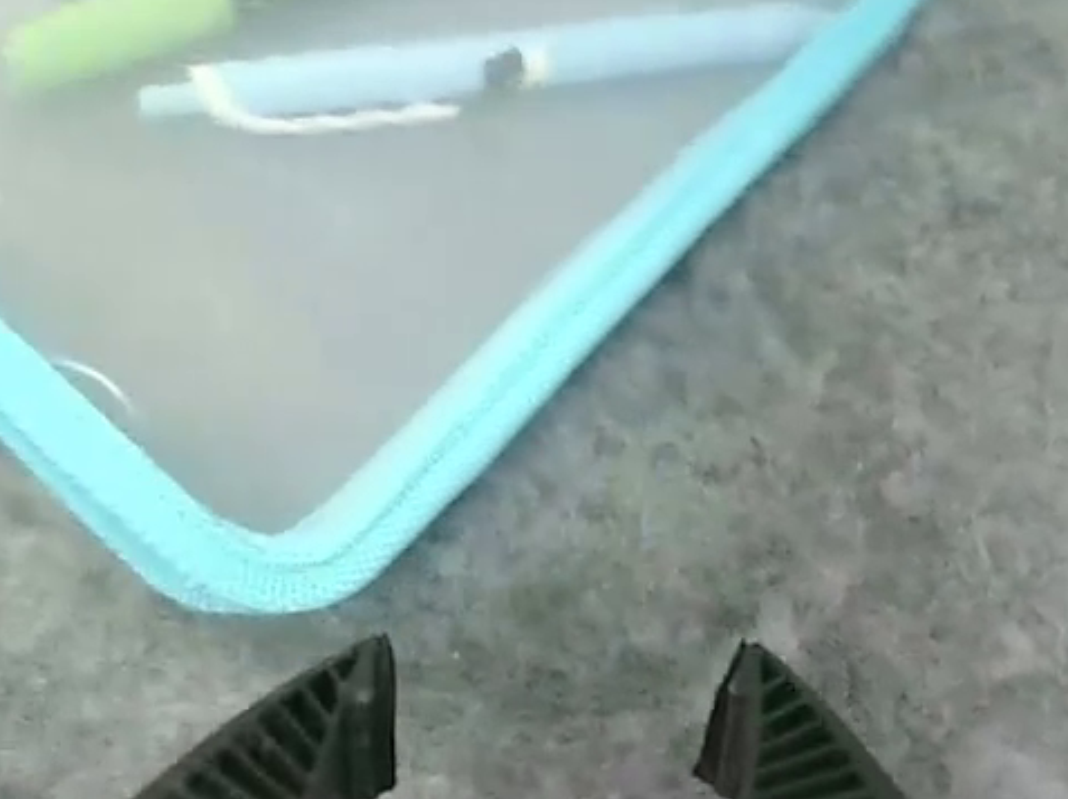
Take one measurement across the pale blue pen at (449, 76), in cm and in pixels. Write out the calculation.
True size ≈ 14.3 cm
Edge pixels: (139, 111), (811, 36)
Apparent size = √((811 − 139)² + (111 − 36)²) = 676 px
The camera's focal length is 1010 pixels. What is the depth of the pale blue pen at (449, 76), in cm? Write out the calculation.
Depth = focal length × true size / apparent size = 1010 × 14.3 / 676 = 21.4 cm
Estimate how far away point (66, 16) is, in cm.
19.2
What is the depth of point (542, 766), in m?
0.184
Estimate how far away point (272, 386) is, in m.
0.187
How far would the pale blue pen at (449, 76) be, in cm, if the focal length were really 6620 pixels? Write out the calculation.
Depth = focal length × true size / apparent size = 6620 × 14.3 / 676 = 140.0 cm
